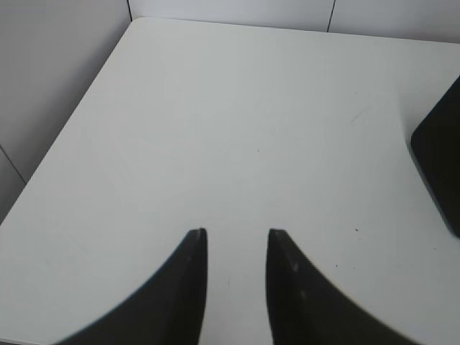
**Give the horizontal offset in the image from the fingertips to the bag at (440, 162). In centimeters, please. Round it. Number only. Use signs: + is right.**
22

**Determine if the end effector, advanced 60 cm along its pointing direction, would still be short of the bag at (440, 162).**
no

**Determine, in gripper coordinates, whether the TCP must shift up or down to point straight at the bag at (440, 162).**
down

